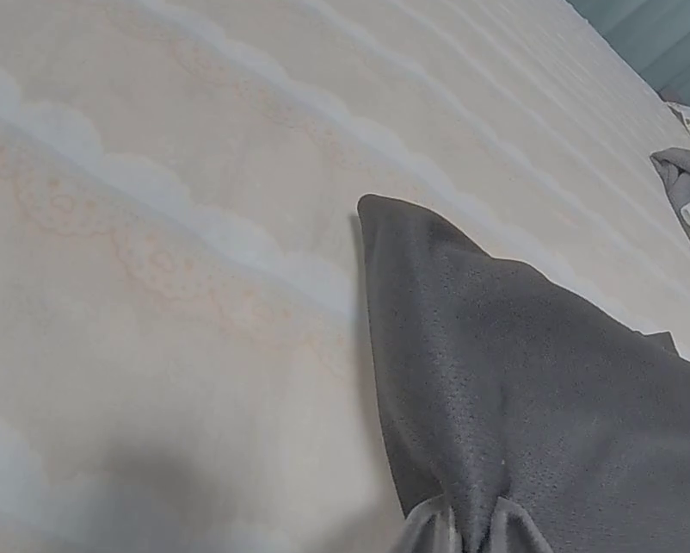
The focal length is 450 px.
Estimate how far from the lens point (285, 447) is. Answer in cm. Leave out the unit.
10.2
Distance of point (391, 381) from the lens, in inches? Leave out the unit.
4.4
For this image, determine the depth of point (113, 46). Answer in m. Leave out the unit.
0.136
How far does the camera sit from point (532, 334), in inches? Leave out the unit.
5.6
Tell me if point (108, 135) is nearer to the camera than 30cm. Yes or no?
Yes
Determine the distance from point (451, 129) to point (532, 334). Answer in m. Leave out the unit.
0.125
